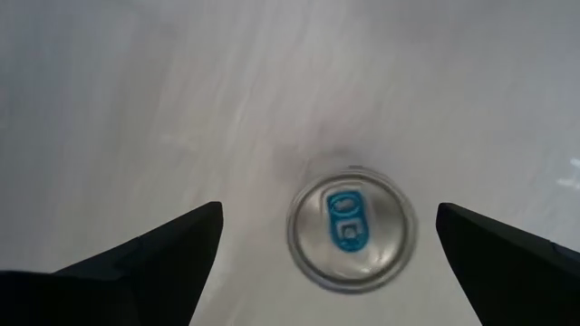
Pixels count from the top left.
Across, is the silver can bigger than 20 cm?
no

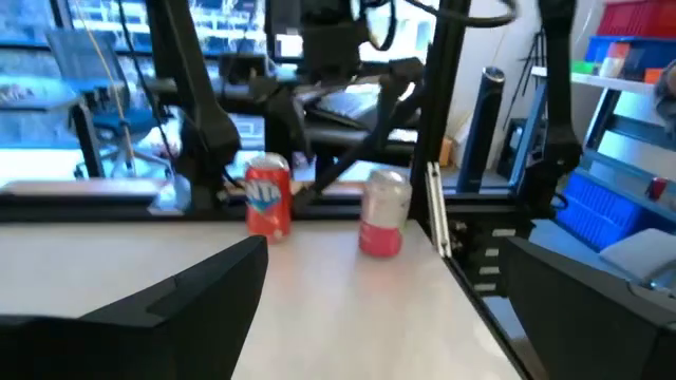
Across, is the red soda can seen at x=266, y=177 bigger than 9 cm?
no

